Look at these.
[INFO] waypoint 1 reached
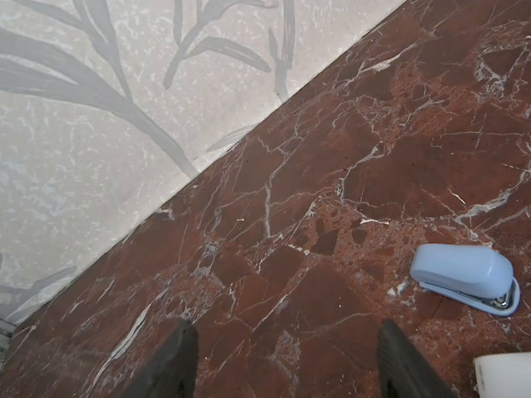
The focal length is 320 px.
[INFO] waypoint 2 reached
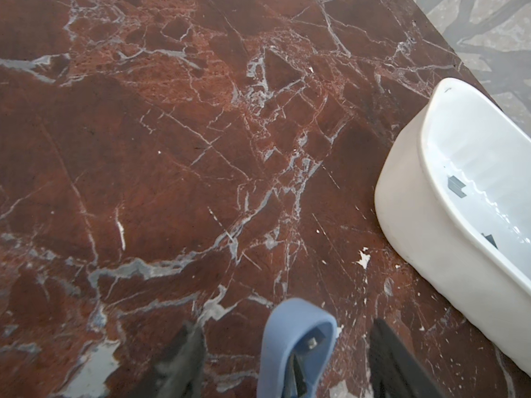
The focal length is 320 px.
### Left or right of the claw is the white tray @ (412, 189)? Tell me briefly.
Looks like right.

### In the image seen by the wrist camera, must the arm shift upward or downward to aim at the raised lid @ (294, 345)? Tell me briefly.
It's down.

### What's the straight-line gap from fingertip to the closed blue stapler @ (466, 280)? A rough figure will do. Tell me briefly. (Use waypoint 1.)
It measures 150 mm.

